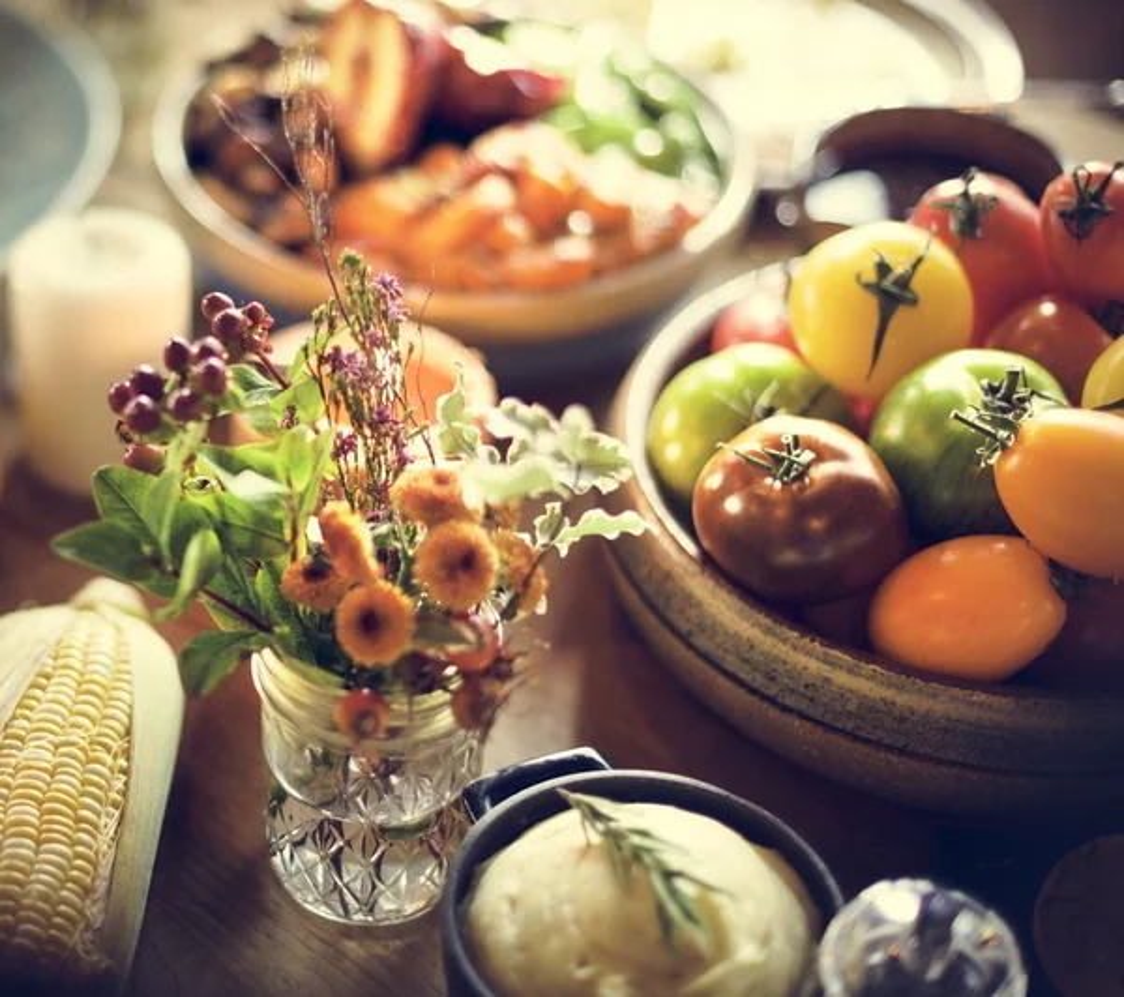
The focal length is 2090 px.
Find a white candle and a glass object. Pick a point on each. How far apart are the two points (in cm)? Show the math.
White candle: at (90, 328), depth: about 84.6 cm
Glass object: at (360, 799), depth: about 67.8 cm
Gap in the image plane: about 20.8 cm
Depth gap = 84.6 - 67.8 = 16.8 cm
Distance = sqrt(gap in the image plane^2 + depth gap^2) = sqrt(20.8^2 + 16.8^2) = 26.7 cm
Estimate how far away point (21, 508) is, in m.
0.871
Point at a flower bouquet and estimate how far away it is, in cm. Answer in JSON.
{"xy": [347, 563], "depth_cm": 58.4}
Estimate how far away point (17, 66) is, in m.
1.065
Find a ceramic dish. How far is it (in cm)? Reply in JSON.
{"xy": [463, 306], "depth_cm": 90.5}
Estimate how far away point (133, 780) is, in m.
0.700
